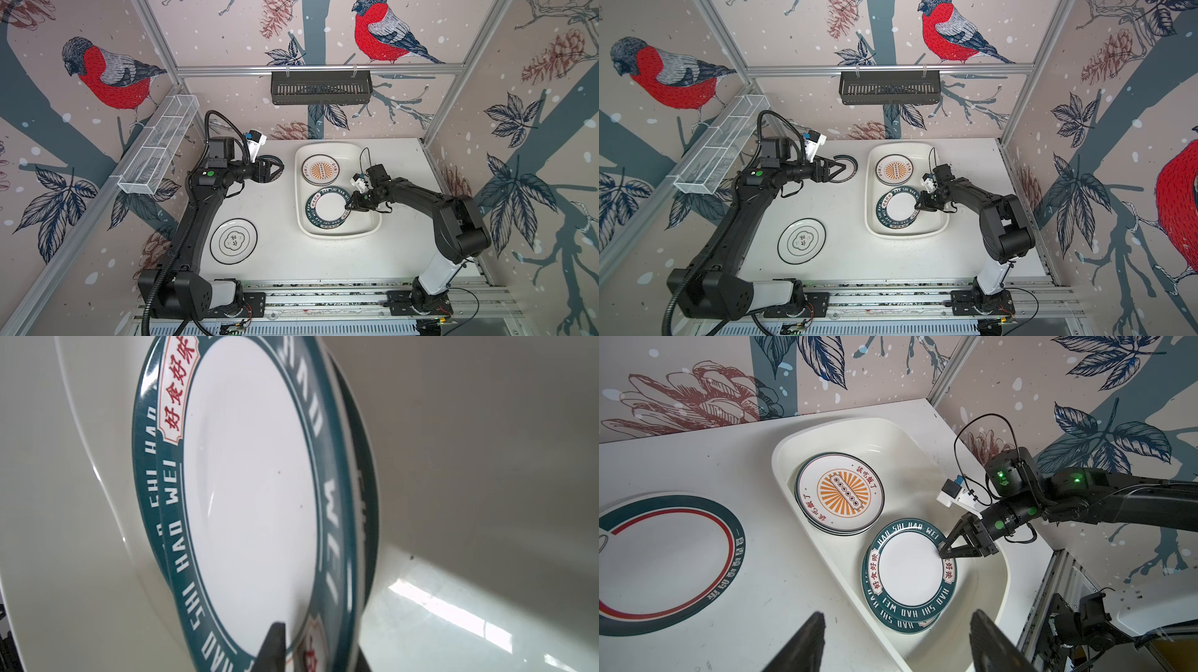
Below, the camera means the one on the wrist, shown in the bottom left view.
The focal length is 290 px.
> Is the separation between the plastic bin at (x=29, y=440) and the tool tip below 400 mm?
Yes
